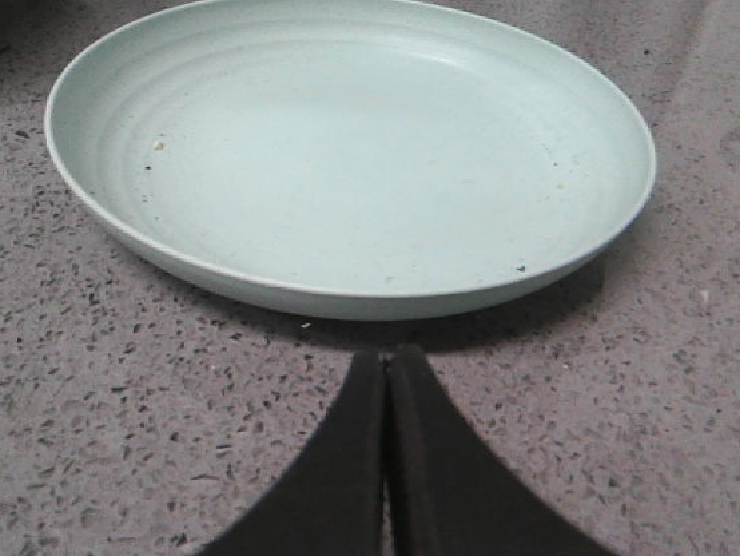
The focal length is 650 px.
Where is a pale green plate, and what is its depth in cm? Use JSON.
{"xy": [347, 149], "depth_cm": 24.9}
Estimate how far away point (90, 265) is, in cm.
19.0
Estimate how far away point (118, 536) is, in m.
0.131
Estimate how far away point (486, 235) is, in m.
0.216
